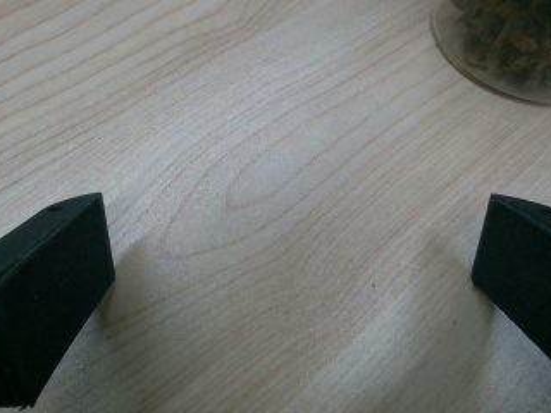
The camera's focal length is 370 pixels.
Q1. Which is at less depth: the spot at pixel (400,363) or the spot at pixel (526,171)?
A1. spot at pixel (400,363)

Q2. Give me the range from the camera to the spot at pixel (402,124). [meters] Leave out the unit.
A2. 0.116

Q3. Which is closest to the camera between the spot at pixel (259,326) and the spot at pixel (297,116)?
A3. spot at pixel (259,326)

Q4. depth of the spot at pixel (78,184)
[meters] Leave out the unit.
A4. 0.103

